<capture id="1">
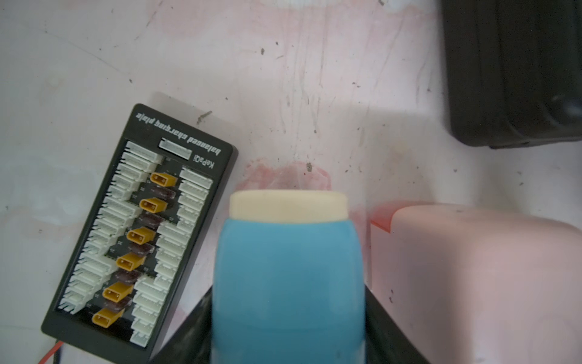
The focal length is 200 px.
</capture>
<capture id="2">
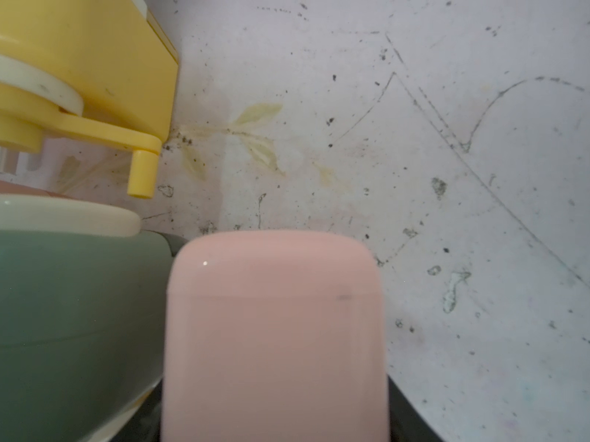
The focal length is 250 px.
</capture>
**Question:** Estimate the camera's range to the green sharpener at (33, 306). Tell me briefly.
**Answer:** Approximately 59 mm.

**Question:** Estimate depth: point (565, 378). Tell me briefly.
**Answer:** Its depth is about 126 mm.

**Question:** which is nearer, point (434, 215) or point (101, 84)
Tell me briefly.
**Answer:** Point (101, 84) is closer to the camera.

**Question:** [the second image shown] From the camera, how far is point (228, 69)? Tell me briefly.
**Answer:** 151 mm.

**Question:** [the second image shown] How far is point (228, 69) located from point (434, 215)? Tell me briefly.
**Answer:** Looks like 144 mm.

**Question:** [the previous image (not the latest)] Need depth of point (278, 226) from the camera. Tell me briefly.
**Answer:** Close to 62 mm.

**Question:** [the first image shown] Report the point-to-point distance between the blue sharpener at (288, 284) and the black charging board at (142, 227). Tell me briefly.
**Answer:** 117 mm

